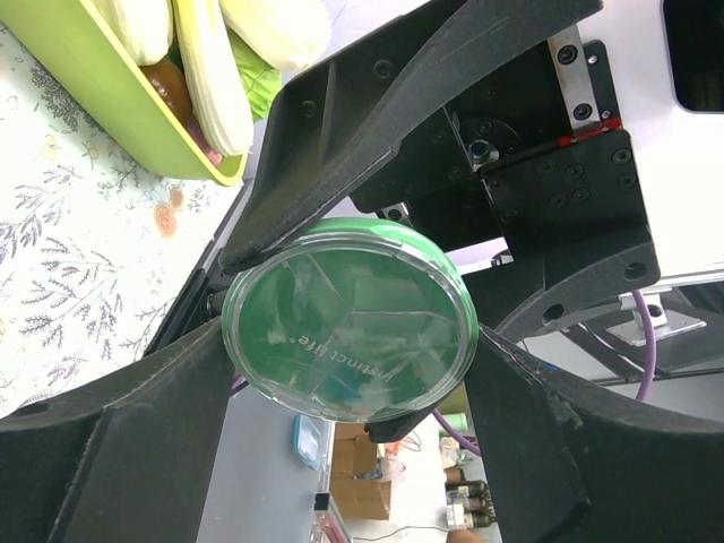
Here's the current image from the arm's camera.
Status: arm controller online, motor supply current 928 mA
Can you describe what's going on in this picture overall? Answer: Black gripper fingers are holding a round green item with a clear rim above the floor, beside a surface with a printed cover. A lime-green bin with pale, vegetable-like items sits at the upper left. Black and white machine parts fill the right side, with cardboard boxes and bottles further below.
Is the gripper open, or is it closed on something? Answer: Closed on an object
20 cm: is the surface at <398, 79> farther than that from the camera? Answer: no
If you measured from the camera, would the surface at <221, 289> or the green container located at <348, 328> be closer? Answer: the green container located at <348, 328>
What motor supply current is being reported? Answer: The reported motor supply current is 928 mA.
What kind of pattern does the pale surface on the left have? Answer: It has a botanical print of thin grey leafy sprigs with a few soft orange-brown spots.
